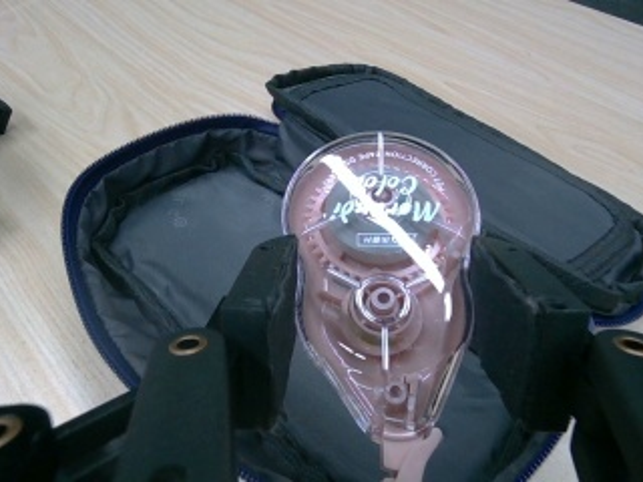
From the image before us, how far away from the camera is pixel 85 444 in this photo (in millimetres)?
65

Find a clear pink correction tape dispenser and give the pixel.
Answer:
(380,272)

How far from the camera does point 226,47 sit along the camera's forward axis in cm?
34.9

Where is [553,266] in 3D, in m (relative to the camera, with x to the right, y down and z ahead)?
(0.088, 0.010, 0.161)

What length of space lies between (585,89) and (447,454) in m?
0.267

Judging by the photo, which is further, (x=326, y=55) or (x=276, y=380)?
(x=326, y=55)

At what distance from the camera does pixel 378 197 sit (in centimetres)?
10.7

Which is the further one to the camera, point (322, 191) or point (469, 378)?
point (469, 378)

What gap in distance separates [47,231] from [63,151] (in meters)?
0.067

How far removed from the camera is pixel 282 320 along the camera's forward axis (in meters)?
0.079

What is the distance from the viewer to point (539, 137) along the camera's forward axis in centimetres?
26.9

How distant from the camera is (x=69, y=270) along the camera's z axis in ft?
0.569

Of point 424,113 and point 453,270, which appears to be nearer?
point 453,270

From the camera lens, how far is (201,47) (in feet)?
1.150

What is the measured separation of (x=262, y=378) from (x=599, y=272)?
6.13 inches

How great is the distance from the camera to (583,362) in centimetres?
6.8

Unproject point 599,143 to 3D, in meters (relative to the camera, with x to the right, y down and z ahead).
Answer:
(0.175, -0.061, 0.263)

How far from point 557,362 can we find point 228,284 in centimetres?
16.4

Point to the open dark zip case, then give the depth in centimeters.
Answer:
(161, 231), 22.7 centimeters
